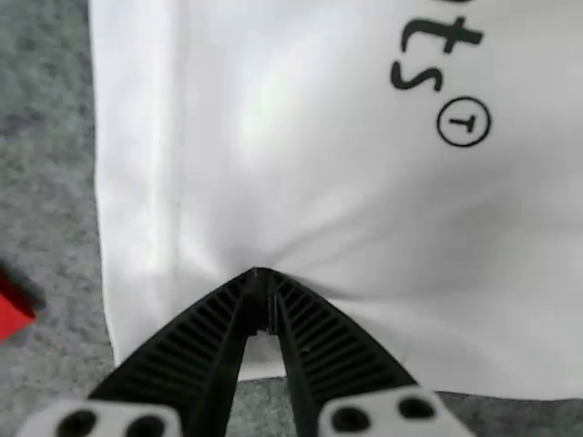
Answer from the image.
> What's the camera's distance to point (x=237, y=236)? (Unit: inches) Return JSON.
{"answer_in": 4.5}
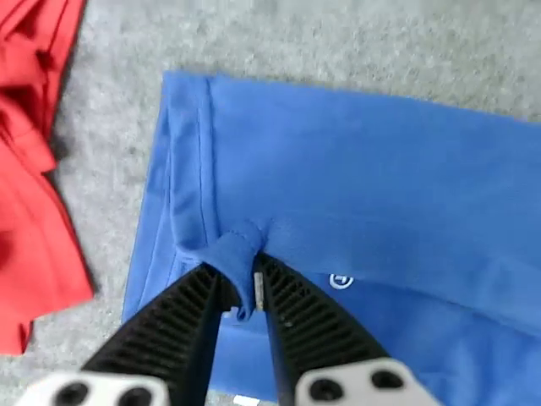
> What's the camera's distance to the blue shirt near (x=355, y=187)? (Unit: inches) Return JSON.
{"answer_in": 6.5}
